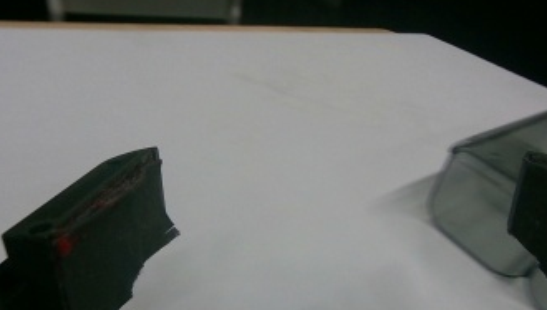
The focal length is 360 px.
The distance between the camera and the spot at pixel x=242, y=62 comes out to 365 mm.
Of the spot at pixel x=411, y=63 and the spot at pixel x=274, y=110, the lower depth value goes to the spot at pixel x=274, y=110.
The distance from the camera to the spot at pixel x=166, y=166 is 212 mm.
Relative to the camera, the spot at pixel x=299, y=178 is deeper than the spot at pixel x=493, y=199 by 52 mm.
